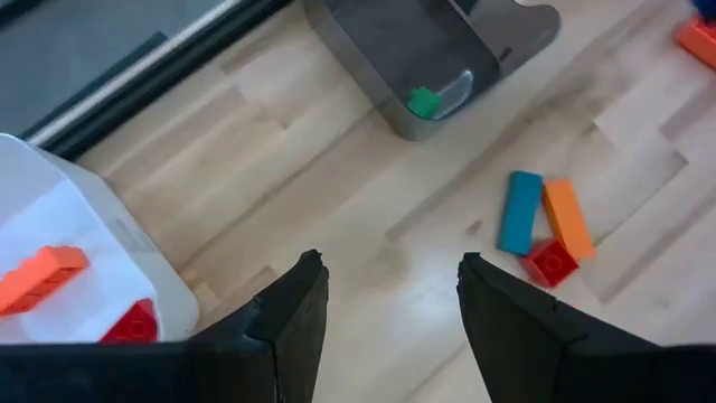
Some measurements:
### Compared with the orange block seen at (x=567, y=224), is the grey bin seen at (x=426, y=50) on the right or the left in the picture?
left

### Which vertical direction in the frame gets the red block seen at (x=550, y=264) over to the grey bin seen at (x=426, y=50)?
up

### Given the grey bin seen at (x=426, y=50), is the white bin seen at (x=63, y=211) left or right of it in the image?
left

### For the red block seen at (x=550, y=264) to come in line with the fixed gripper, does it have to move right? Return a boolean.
false

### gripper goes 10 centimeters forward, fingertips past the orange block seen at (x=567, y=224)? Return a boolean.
false

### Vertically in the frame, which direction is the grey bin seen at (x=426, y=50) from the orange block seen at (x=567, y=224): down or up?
up

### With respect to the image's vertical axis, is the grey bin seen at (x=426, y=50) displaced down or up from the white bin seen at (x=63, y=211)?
up

